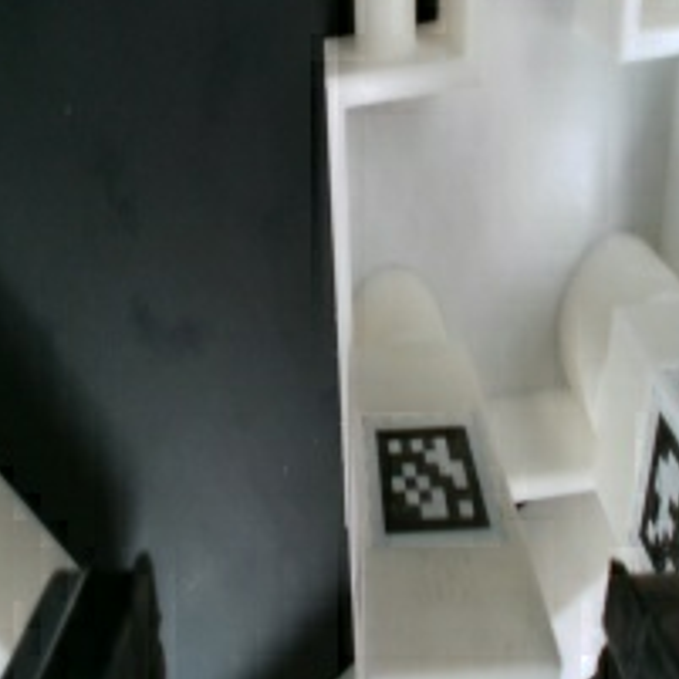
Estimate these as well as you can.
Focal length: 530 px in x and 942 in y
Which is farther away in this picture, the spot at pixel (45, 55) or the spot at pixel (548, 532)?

spot at pixel (548, 532)

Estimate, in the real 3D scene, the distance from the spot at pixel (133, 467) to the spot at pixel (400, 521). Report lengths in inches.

4.4

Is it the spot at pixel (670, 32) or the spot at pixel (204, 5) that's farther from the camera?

spot at pixel (204, 5)

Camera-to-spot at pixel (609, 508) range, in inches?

5.6

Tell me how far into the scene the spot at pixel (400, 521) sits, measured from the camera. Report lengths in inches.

4.0

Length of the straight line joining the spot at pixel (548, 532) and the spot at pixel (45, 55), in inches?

6.7

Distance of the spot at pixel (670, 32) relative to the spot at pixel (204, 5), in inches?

4.5

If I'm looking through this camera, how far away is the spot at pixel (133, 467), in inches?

7.0

